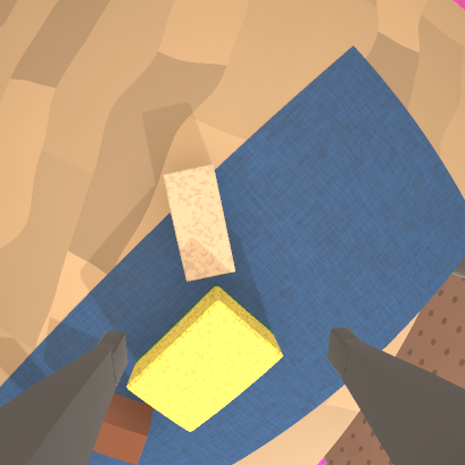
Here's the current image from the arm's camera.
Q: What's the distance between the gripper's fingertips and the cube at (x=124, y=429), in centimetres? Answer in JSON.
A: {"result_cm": 14.5}
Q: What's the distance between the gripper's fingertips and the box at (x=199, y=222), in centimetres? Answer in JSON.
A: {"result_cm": 9.4}
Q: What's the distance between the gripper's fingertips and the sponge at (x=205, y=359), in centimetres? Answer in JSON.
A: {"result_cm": 7.4}
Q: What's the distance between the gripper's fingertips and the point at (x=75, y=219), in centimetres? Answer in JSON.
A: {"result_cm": 15.6}
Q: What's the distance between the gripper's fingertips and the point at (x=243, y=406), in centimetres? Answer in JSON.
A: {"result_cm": 15.5}
